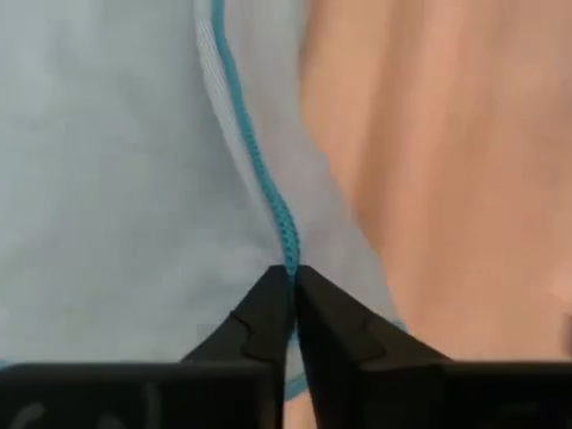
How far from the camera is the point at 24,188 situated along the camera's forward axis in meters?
0.150

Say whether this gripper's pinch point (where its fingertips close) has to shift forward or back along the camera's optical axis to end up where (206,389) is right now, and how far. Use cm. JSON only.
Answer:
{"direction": "back", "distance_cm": 7.5}

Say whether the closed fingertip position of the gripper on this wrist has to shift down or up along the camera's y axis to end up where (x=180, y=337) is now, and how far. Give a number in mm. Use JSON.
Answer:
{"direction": "down", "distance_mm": 35}

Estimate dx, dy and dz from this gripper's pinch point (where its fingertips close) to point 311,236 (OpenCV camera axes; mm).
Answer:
(10, -9, 79)

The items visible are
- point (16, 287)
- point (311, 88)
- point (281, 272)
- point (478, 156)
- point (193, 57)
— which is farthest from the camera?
point (478, 156)

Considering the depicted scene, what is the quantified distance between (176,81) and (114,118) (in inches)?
1.24

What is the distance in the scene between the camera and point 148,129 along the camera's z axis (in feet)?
0.539

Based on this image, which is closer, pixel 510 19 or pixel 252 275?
pixel 252 275

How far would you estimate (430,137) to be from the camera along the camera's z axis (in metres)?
0.218

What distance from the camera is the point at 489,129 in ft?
0.764

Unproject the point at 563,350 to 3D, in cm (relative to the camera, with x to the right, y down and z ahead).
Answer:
(17.0, 8.5, 24.9)

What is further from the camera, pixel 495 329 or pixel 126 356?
pixel 495 329

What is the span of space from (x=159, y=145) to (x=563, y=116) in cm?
24.6

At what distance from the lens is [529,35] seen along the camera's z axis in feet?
0.805

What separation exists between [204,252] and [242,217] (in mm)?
23

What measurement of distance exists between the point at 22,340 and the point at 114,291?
4.1 cm

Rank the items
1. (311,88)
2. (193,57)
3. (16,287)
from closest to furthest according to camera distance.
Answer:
(16,287), (193,57), (311,88)

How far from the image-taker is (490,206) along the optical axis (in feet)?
0.760

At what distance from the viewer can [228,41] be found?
0.172 meters

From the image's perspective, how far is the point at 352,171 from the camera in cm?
20.1

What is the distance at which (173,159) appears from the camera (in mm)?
168

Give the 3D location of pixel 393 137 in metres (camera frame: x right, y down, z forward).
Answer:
(0.057, -0.041, 0.210)

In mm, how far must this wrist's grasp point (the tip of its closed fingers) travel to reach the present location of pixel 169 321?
83

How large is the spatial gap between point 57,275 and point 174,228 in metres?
0.052

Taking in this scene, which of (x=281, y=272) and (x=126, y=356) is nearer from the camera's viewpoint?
(x=281, y=272)

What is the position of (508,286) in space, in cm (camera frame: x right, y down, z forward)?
(13.0, 4.3, 23.5)

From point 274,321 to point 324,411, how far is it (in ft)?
0.077
